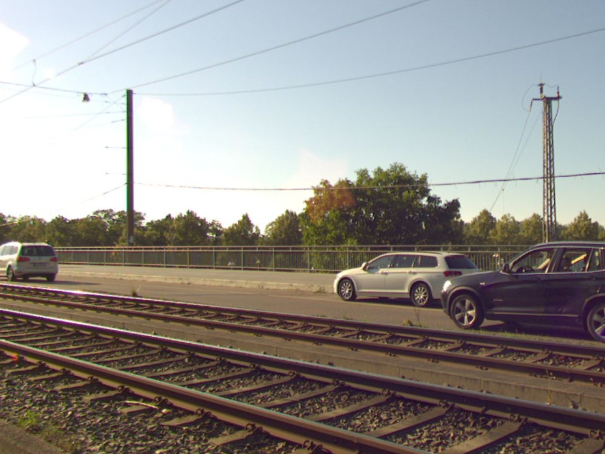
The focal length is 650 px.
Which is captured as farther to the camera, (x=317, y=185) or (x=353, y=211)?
(x=317, y=185)

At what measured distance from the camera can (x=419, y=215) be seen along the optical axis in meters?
36.1

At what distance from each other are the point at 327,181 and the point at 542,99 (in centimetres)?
1524

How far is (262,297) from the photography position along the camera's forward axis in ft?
68.2

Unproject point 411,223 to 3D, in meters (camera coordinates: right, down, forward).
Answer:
(5.70, -0.21, 33.06)

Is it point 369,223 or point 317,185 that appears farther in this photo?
point 317,185

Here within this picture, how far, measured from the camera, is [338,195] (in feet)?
110

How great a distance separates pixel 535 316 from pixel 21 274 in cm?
2476

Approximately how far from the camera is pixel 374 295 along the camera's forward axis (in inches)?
717

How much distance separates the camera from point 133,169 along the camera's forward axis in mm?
44948

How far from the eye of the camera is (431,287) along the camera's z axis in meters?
16.7

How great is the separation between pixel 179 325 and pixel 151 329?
1.18 m

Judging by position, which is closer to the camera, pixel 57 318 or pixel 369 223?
pixel 57 318

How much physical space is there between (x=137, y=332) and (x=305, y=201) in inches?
1034

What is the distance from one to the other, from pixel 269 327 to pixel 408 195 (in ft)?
72.9

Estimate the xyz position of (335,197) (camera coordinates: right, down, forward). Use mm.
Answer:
(1919, -1569, 35651)

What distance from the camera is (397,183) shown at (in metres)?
34.5

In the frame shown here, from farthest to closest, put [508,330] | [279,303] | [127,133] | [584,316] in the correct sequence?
[127,133] → [279,303] → [508,330] → [584,316]

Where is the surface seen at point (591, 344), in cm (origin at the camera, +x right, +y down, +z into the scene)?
(421, 166, 898)

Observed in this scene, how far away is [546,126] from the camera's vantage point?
38.8m

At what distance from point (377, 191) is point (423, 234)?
130 inches

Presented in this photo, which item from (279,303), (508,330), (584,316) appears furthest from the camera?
(279,303)

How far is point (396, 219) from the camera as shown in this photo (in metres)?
33.2
